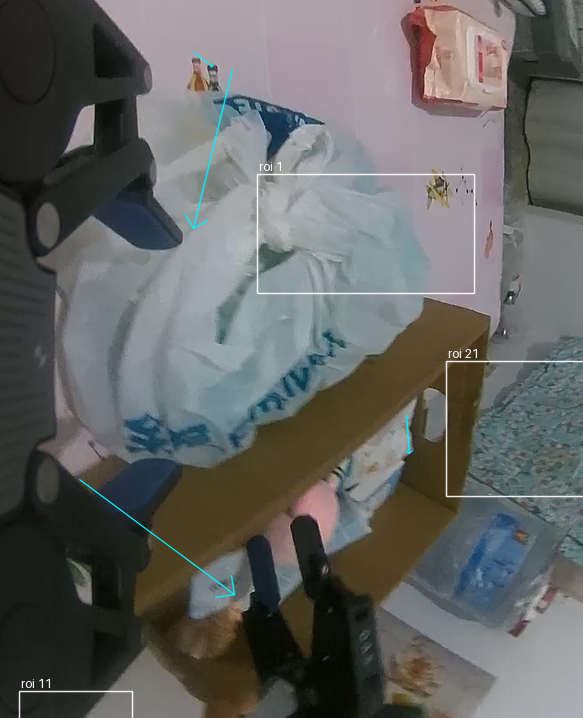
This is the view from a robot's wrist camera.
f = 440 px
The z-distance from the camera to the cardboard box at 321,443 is 25.8 centimeters.
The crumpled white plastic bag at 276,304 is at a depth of 20.6 centimeters.
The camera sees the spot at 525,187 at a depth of 195.4 centimeters.
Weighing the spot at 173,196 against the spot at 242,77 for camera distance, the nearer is the spot at 173,196.
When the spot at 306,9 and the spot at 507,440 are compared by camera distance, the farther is the spot at 507,440.
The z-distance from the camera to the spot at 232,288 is 19.4 centimeters.
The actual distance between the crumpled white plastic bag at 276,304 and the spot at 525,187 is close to 233.6 centimeters.
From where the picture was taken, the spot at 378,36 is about 31.6 centimeters away.
